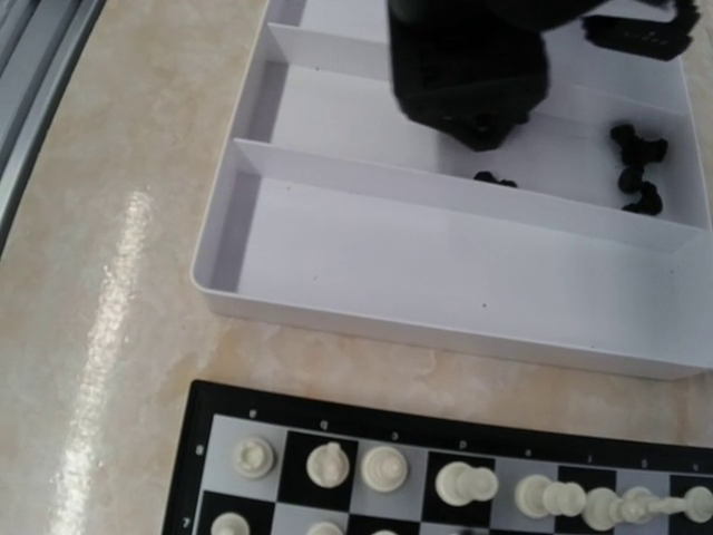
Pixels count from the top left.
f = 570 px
Does the camera see the point at (316, 222) at a greater distance than the point at (49, 517)?
Answer: Yes.
Between the point at (111, 67) and the point at (387, 347), which is further from where the shot was taken?
Answer: point at (111, 67)
What distance separates the point at (477, 357) from the camera in centimetres? Number only.
Answer: 28
How far is the point at (384, 352) from where the picture was taken in centimetres? Number only.
Answer: 28
